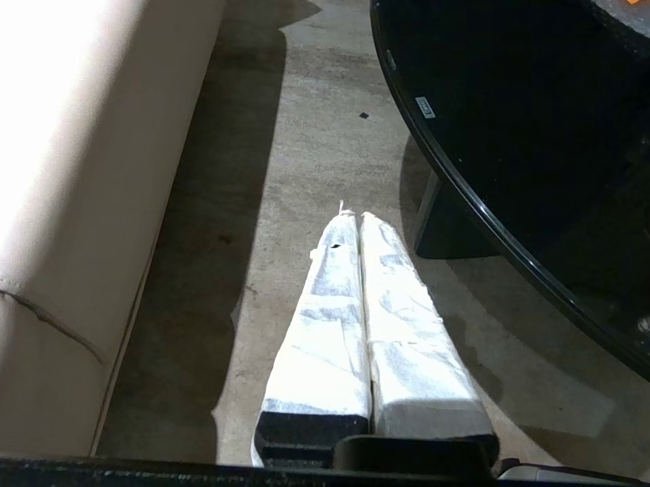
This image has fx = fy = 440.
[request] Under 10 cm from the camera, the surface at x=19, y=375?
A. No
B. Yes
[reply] A
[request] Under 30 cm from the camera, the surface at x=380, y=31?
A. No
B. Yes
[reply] A
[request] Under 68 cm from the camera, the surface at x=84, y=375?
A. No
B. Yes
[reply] B
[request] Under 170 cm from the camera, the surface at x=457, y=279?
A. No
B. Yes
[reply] B
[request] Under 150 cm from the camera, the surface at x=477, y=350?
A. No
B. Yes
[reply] B
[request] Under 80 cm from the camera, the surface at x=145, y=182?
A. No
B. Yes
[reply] B
